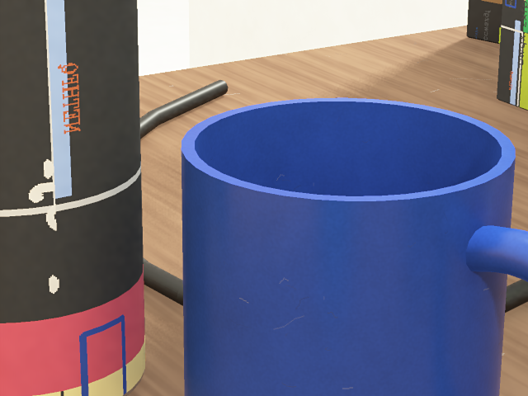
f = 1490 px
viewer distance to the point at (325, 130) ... 373 mm
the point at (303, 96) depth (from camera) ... 656 mm
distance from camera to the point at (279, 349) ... 317 mm
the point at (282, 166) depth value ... 373 mm
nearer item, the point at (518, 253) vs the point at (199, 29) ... The point at (518, 253)
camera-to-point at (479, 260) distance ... 313 mm
